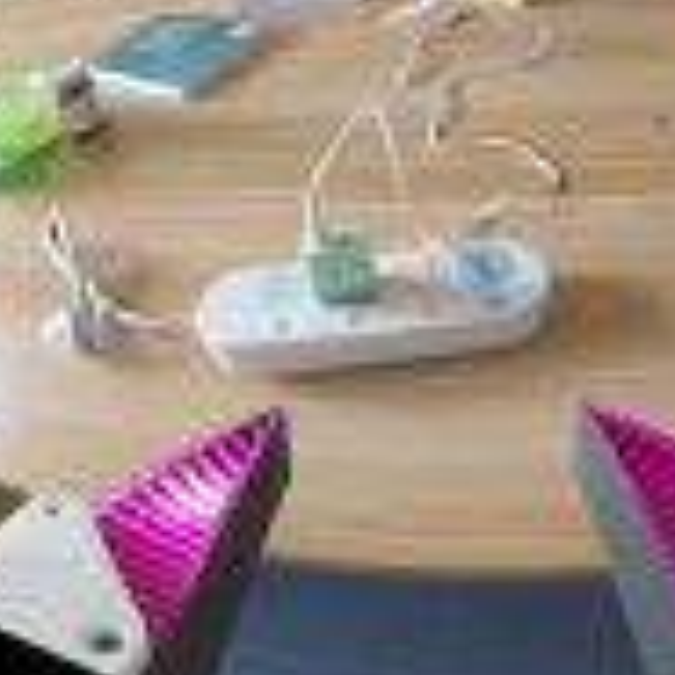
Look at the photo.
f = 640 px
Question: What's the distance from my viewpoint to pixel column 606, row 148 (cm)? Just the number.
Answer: 50.4

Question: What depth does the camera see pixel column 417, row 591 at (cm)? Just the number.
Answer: 96.4

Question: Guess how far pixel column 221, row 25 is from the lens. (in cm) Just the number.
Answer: 79.5

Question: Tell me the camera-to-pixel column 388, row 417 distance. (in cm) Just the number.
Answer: 39.9

